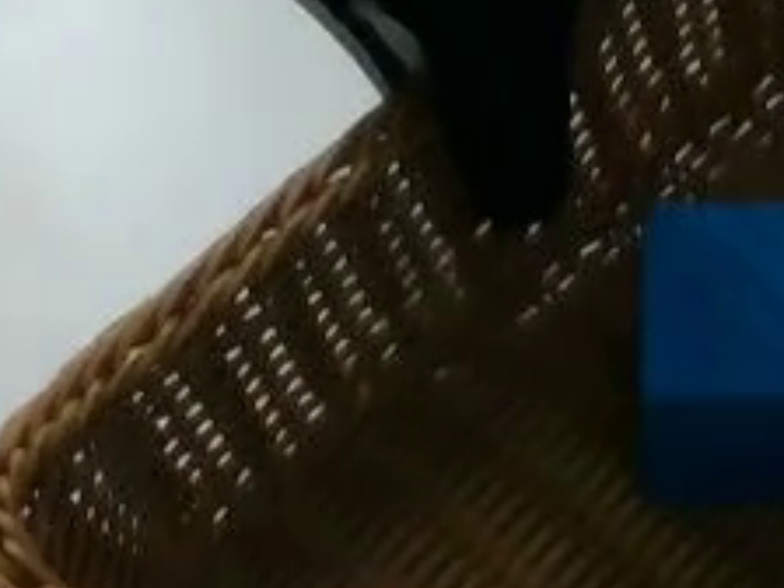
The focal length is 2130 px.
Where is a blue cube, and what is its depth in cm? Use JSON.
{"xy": [754, 285], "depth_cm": 47.5}
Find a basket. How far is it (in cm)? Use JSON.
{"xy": [320, 544], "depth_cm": 50.7}
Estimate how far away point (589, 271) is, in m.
0.549
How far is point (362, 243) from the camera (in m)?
0.503
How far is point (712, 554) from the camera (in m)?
0.503
